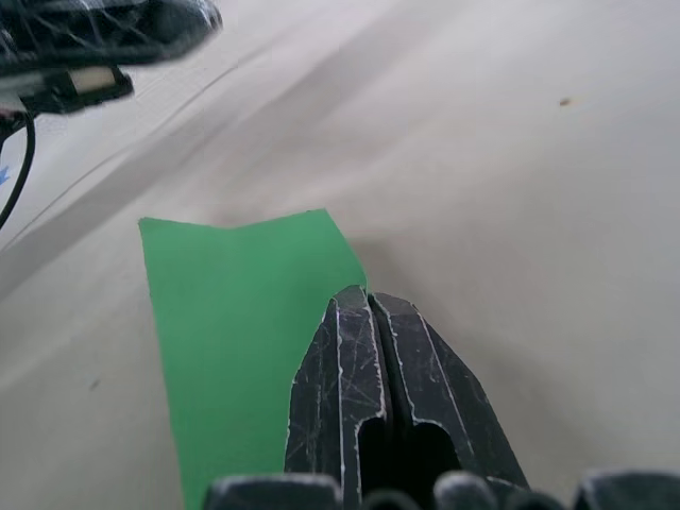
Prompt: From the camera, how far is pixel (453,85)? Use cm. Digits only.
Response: 18.7

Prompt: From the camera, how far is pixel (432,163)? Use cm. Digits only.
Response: 16.2

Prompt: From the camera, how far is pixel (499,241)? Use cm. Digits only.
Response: 12.9

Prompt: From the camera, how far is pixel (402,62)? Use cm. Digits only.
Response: 21.9

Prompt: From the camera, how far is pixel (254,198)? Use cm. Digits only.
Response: 20.4

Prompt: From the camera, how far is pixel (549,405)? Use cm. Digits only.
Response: 9.6

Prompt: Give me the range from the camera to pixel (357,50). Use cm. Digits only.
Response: 24.9

